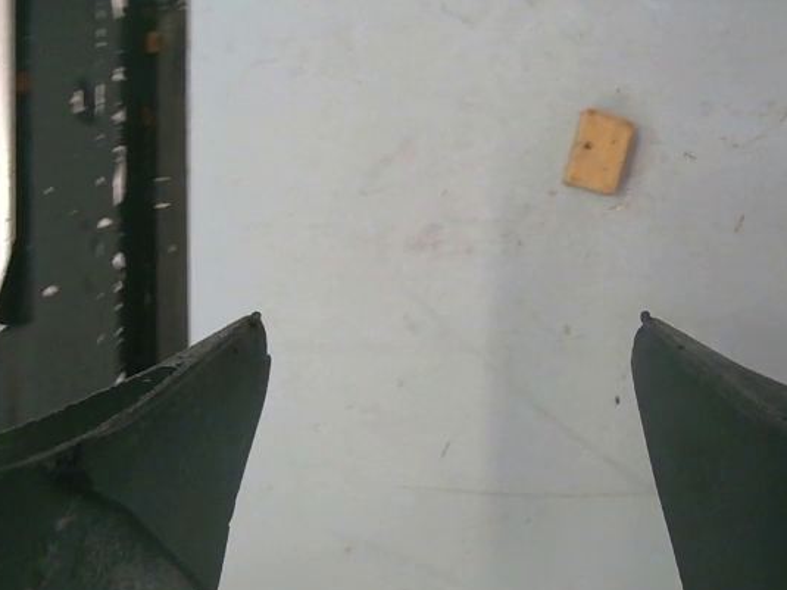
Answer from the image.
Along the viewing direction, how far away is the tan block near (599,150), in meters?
Approximately 0.265 m.

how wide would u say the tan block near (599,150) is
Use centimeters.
Approximately 2.3 cm.

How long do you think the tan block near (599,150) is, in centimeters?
Approximately 3.3 cm.

